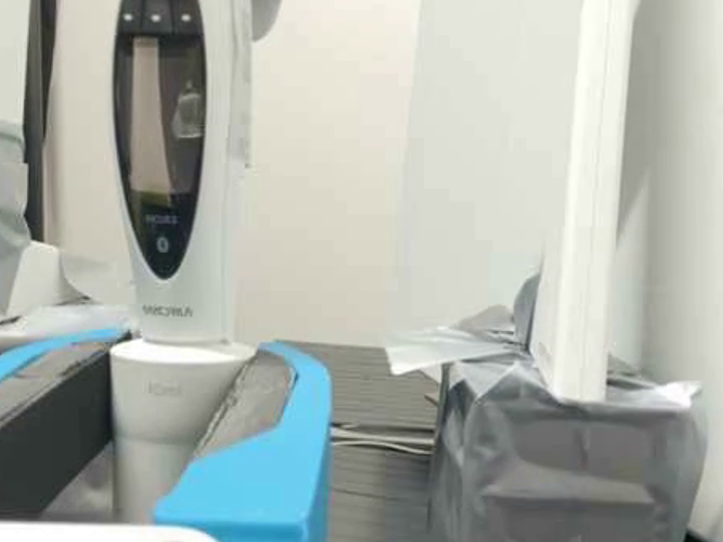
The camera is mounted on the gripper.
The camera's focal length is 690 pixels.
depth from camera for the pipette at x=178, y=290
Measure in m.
0.125 m.
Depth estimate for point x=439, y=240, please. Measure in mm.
524 mm.
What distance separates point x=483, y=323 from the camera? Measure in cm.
39.6 cm.
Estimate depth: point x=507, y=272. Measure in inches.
16.8 in.
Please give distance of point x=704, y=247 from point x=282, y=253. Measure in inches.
36.0 in.
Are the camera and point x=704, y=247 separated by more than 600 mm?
Nope.
